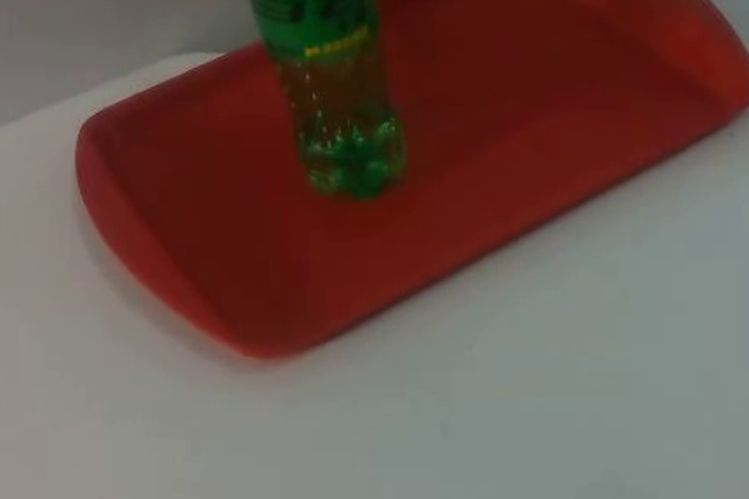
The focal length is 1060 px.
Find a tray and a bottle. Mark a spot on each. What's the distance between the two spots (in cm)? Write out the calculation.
Tray: pixel (551, 73), depth ≈ 67.1 cm
Bottle: pixel (315, 13), depth ≈ 51.3 cm
Gap across the image ≈ 12.2 cm
Depth gap = 67.1 - 51.3 = 15.8 cm
Straight-line distance = √(gap across the image² + depth gap²) = √(12.2² + 15.8²) = 20.0 cm
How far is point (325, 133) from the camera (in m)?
0.577
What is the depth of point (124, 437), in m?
0.518
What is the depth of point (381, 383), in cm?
52.5
